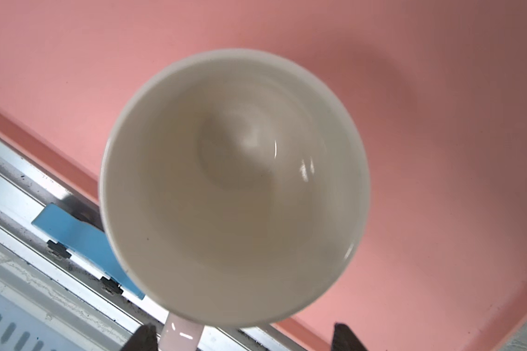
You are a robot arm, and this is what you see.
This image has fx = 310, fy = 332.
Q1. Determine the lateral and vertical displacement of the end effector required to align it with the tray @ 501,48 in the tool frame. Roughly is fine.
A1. Right: 0.16 meters, up: 0.06 meters

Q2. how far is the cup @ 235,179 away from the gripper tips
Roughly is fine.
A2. ~0.10 meters

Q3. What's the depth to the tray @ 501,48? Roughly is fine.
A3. ~0.18 meters

